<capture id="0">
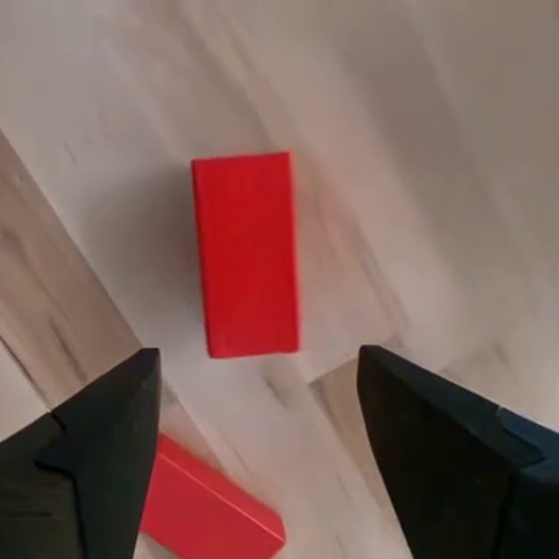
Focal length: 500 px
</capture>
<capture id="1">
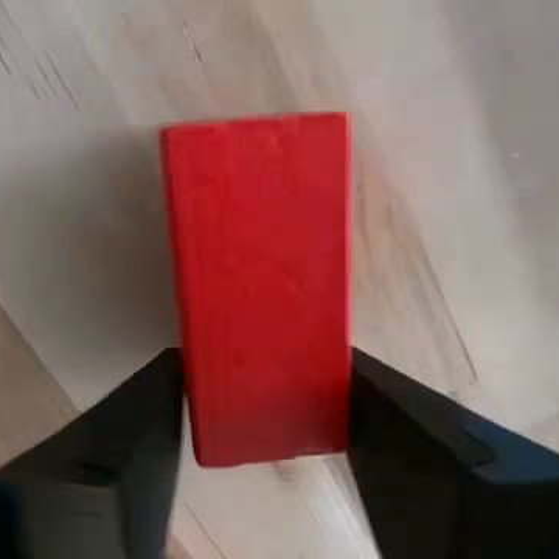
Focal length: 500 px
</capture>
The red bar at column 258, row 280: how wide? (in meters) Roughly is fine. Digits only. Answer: 0.03
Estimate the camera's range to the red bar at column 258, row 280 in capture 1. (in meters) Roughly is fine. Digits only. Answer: 0.08
